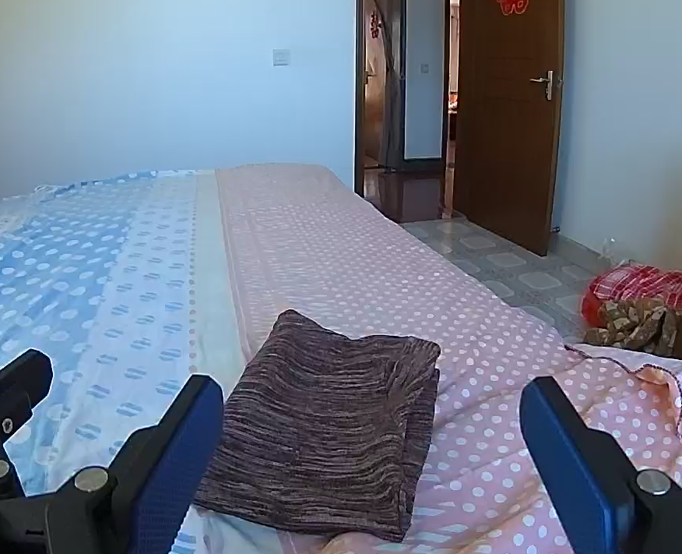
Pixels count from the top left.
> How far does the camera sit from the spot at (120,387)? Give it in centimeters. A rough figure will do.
I'd say 51 cm.
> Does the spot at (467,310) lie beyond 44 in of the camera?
no
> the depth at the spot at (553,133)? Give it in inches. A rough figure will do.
Estimated at 87 in.
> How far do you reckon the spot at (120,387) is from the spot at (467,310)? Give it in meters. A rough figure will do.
About 0.47 m apart.
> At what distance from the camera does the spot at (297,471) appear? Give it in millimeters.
Close to 378 mm.
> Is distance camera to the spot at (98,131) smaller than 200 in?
yes
